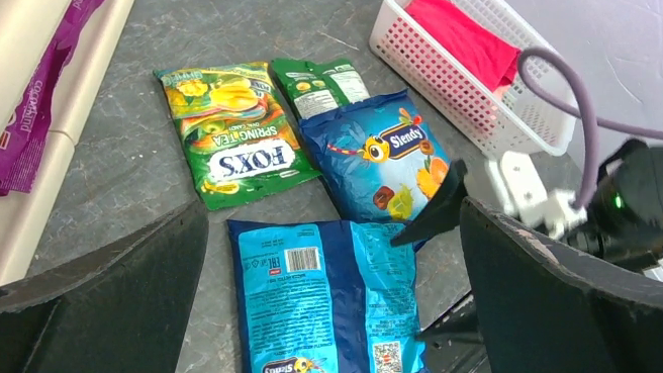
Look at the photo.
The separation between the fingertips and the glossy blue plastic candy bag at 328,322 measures 27 cm.
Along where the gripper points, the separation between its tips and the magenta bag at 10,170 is 11 cm.
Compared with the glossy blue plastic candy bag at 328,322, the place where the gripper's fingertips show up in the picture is higher.
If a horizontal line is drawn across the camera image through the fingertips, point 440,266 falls below it.
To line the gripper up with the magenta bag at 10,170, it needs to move 23 cm to the left.
